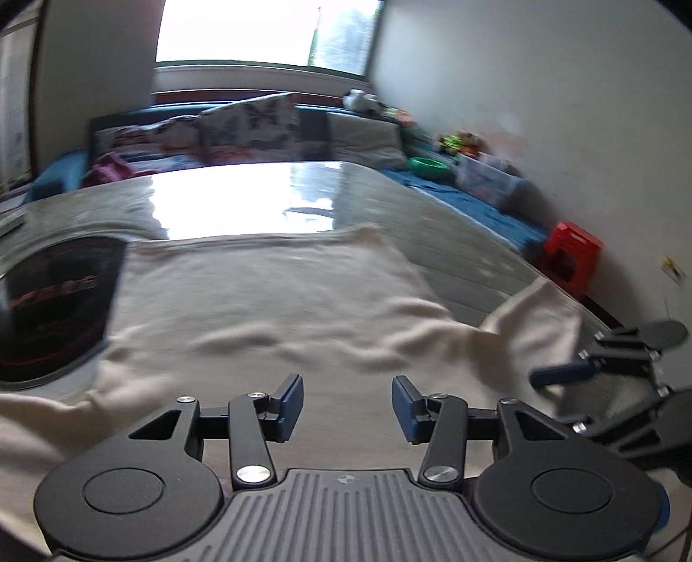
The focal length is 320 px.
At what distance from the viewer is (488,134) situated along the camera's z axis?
1964 millimetres

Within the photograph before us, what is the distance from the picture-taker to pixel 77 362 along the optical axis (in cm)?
17.4

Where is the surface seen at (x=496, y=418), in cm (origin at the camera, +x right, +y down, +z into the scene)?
(4.8, 3.6, 9.1)

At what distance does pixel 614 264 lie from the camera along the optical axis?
1468 millimetres

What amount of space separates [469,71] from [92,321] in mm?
2728

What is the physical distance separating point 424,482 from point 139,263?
0.311 metres

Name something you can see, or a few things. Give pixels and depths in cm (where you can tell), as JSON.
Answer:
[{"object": "black round hotplate", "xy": [56, 302]}, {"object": "red stool", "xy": [573, 255], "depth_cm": 145.3}]

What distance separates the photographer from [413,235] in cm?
43.3

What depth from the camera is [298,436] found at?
6.67 inches

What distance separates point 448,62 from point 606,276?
2026mm

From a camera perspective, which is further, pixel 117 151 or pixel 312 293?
pixel 117 151

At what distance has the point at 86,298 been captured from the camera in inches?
8.84

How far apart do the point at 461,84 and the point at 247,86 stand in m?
1.719

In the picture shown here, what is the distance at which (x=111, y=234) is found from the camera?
0.311m

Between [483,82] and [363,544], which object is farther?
[483,82]

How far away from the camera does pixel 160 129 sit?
132.5 cm

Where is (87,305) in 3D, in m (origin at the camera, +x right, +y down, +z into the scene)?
(-0.232, 0.000, 0.219)

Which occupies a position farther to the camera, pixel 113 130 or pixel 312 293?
pixel 113 130
